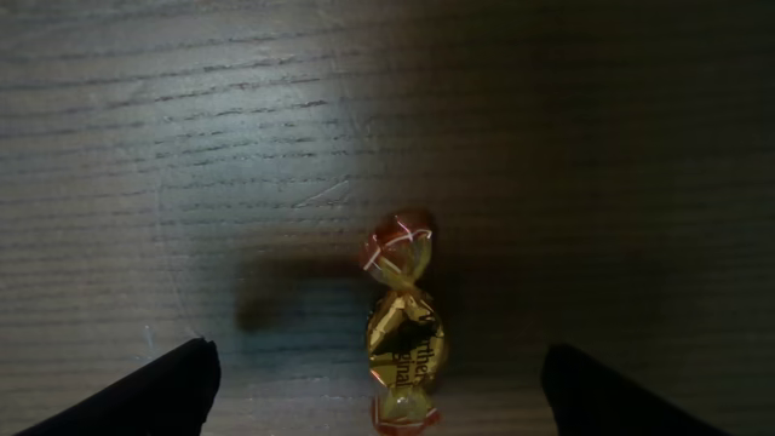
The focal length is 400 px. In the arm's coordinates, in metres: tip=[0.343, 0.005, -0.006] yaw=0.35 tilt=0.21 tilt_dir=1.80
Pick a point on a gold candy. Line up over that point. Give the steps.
Gold candy: pixel (406, 338)
Spot straight below the gripper: (386, 343)
Gap right in the image ~ 0.005 m
Gap up in the image ~ 0.005 m
Image right, in the arm's axes = (cos(yaw), sin(yaw)) = (cos(0.35), sin(0.35)) = (0.939, 0.343)
Image up, in the arm's axes = (-sin(yaw), cos(yaw)) = (-0.343, 0.939)
Move = gap right * image right + gap up * image up = 0.005 * (0.939, 0.343) + 0.005 * (-0.343, 0.939) = (0.003, 0.006) m
Goal = tip + move = (0.343, 0.005) + (0.003, 0.006) = (0.346, 0.011) m
Length of the move = sqrt(0.003**2 + 0.006**2) = 0.007 m
Already lined up (within 0.02 m)? 0.007 < 0.02, so yes
